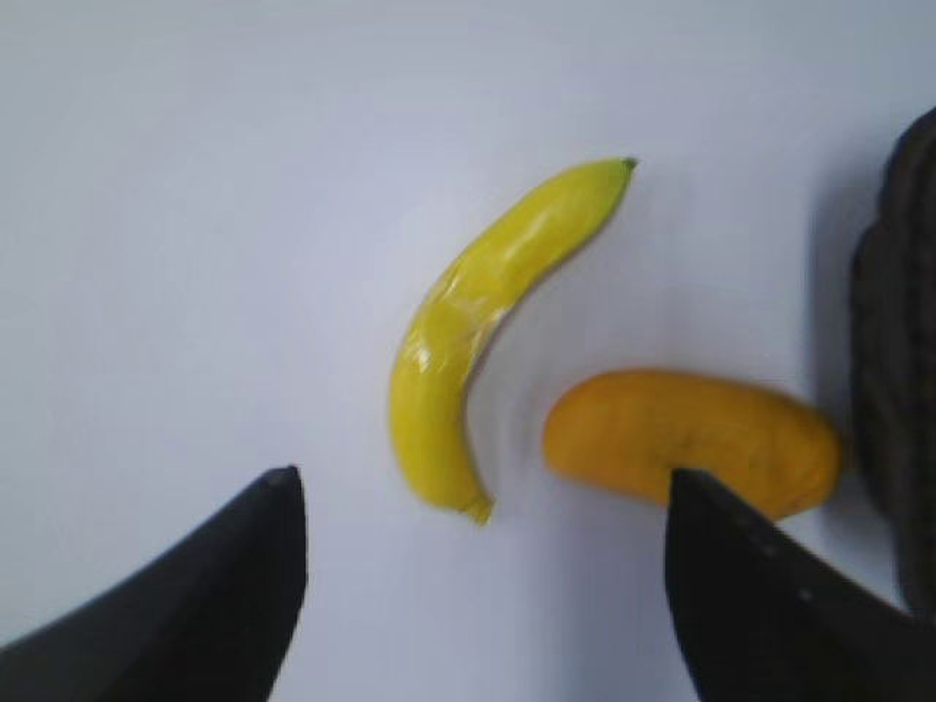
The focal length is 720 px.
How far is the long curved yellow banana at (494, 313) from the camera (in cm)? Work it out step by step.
True size ≈ 14.9 cm
Opposite edges: (418, 495), (551, 178)
Size in the image = √((551 − 418)² + (495 − 178)²) = 344 px
Distance from the camera = focal length × true size ÷ size in the image = 720 × 14.9 ÷ 344 = 31.2 cm
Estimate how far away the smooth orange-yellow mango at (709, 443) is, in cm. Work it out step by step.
True size ≈ 12.3 cm
Opposite edges: (546, 424), (841, 459)
Size in the image = √((841 − 546)² + (459 − 424)²) = 297 px
Distance from the camera = focal length × true size ÷ size in the image = 720 × 12.3 ÷ 297 = 29.8 cm
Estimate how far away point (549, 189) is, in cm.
31.4
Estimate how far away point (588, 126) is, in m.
0.33
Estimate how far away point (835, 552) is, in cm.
33.2
